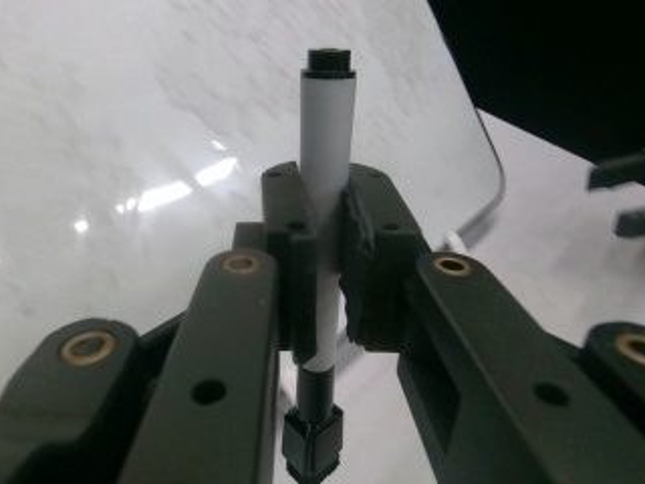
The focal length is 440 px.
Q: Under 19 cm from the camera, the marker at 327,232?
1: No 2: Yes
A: 2
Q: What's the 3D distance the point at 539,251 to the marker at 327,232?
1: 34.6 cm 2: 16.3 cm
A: 1
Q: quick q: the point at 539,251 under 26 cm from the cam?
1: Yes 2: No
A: 2
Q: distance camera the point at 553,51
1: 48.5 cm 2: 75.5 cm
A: 2
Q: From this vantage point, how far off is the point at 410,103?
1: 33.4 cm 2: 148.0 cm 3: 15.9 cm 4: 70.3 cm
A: 1
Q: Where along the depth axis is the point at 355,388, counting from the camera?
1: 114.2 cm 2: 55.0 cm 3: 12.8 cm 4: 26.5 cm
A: 4
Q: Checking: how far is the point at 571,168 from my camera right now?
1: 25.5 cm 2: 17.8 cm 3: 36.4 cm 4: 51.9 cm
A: 4
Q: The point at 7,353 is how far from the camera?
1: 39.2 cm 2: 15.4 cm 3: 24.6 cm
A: 2
